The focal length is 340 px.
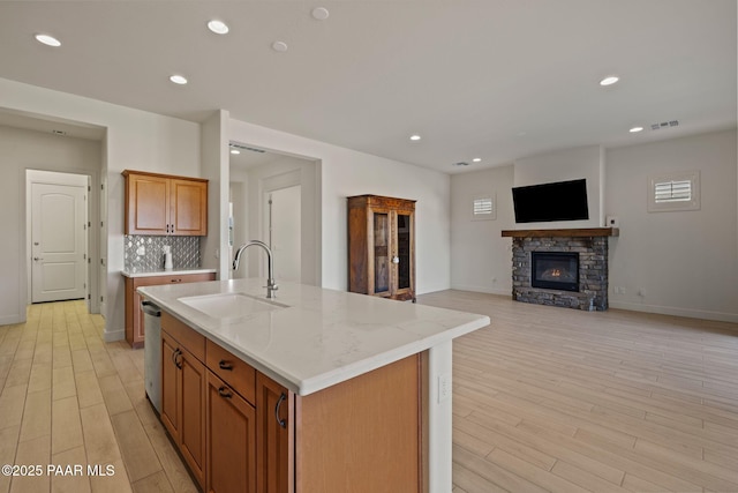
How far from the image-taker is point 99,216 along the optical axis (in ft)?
17.4

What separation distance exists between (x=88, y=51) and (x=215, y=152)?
5.09 feet

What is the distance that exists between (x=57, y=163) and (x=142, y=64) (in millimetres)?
3040

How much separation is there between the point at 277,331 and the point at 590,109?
4.60 meters

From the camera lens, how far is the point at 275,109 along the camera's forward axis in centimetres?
412

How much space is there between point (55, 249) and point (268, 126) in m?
5.14

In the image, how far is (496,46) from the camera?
110 inches

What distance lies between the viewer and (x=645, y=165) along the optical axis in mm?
5582

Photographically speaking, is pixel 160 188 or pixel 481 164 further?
pixel 481 164

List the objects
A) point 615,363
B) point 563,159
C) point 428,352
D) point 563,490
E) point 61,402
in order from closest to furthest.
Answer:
point 428,352, point 563,490, point 61,402, point 615,363, point 563,159

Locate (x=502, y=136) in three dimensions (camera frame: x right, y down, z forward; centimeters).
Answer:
(203, -167, 522)

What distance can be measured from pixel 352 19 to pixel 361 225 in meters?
3.48

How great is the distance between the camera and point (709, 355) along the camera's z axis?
11.5 feet

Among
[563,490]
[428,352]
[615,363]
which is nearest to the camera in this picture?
[428,352]

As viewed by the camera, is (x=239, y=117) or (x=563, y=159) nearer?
(x=239, y=117)

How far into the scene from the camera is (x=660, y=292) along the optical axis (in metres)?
5.48

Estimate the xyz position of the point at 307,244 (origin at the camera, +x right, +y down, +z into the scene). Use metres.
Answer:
(-1.08, -0.04, 5.96)

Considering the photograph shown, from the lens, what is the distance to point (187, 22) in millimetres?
2467

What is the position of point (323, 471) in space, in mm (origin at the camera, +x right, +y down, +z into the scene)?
(-135, 667, 1016)

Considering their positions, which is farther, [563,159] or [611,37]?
[563,159]

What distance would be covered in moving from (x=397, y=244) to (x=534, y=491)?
463 centimetres

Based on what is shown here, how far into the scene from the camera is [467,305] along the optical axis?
609cm

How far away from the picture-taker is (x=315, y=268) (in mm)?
5727
